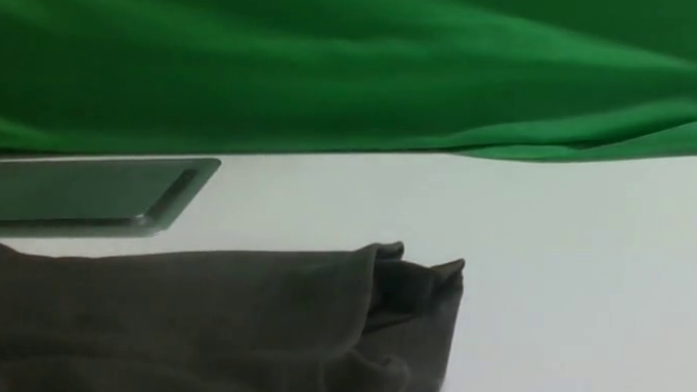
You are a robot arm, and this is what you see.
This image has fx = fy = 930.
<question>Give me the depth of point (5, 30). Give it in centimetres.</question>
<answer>Approximately 68.7 centimetres</answer>
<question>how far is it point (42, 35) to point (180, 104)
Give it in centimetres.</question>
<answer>Approximately 10.4 centimetres</answer>
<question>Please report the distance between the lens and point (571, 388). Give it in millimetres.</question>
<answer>Approximately 399 millimetres</answer>
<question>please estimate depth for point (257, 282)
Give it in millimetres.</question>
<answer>Approximately 473 millimetres</answer>
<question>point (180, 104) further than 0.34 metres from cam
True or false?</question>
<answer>True</answer>
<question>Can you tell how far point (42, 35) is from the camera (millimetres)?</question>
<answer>Approximately 682 millimetres</answer>
